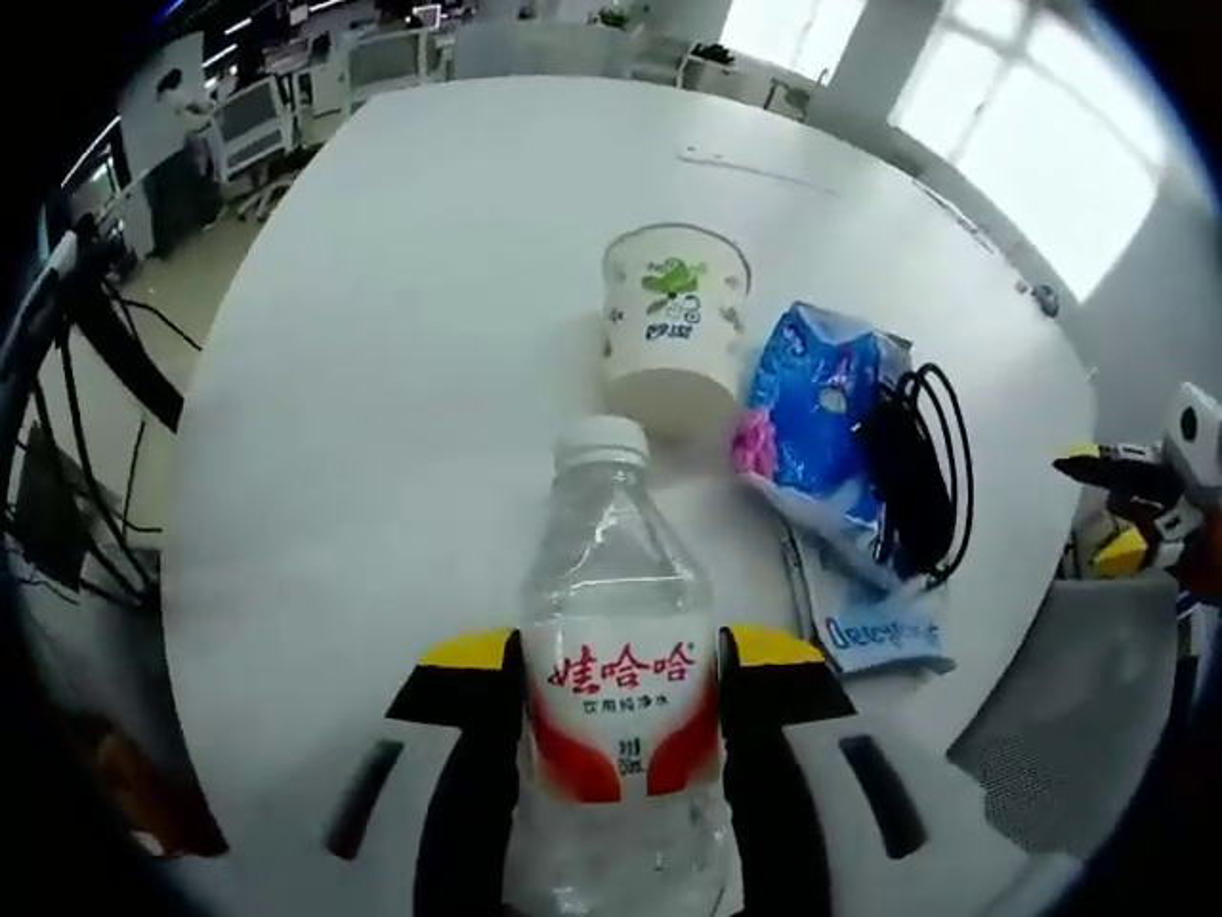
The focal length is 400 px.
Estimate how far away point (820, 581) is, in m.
0.14
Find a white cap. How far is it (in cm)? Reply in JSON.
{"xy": [604, 438], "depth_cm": 11.2}
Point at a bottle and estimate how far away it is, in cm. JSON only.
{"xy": [592, 772], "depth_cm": 7.5}
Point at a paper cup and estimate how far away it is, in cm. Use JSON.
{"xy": [676, 277], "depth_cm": 14.6}
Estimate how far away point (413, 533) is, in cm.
13.9
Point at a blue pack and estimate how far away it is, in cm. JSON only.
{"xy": [825, 362], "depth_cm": 19.9}
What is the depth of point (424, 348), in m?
0.18
